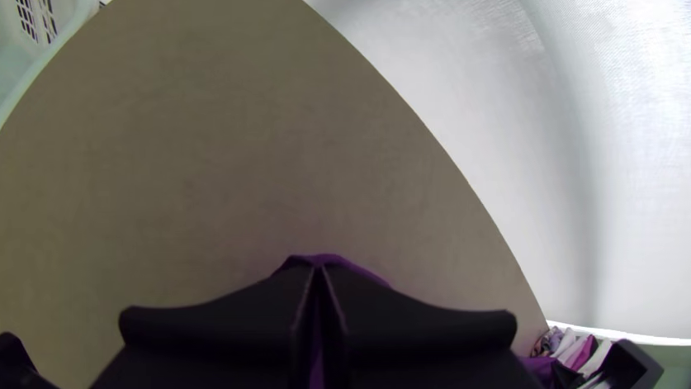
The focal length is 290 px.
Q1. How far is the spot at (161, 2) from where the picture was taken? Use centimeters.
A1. 13.3

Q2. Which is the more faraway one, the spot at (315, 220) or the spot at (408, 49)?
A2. spot at (408, 49)

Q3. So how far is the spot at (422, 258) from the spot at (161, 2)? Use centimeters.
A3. 30.4

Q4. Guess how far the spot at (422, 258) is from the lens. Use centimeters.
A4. 25.6

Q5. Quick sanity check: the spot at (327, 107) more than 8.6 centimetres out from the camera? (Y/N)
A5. Y.

